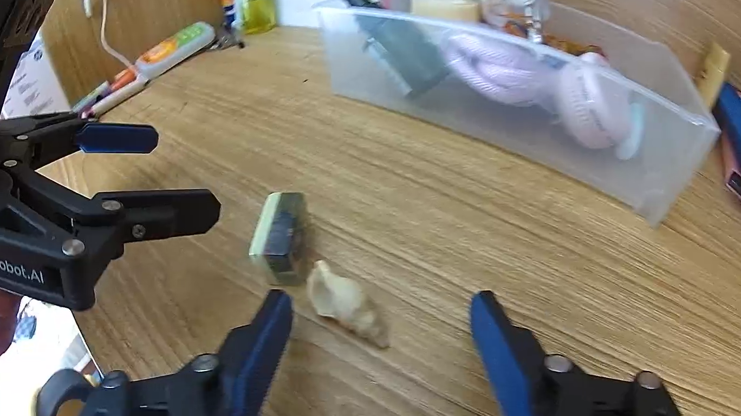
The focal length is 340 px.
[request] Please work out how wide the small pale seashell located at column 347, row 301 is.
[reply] 1.7 cm
